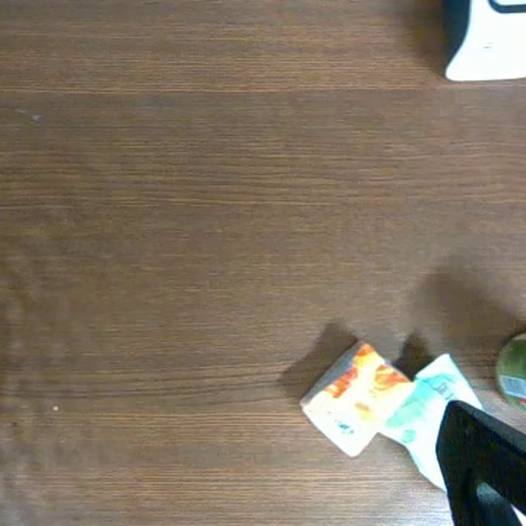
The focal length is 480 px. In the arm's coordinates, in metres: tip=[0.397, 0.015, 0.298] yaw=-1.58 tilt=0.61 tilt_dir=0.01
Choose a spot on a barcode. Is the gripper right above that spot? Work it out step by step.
Barcode: at (516, 387)
Spot straight below the gripper: (209, 358)
Gap right in the image ~ 0.239 m
Gap up in the image ~ -0.020 m
Image right, in the arm's axes = (cos(yaw), sin(yaw)) = (cos(-1.58), sin(-1.58)) = (-0.009, -1.000)
Image up, in the arm's axes = (-sin(yaw), cos(yaw)) = (1.000, -0.009)
Move = gap right * image right + gap up * image up = 0.239 * (-0.009, -1.000) + (-0.020) * (1.000, -0.009) = (-0.022, -0.239) m
Target = tip + move = (0.397, 0.015) + (-0.022, -0.239) = (0.375, -0.224) m
Distance to move = sqrt((-0.022)**2 + (-0.239)**2) = 0.240 m
Lined up (within 0.02 m)? 0.240 >= 0.02, so no
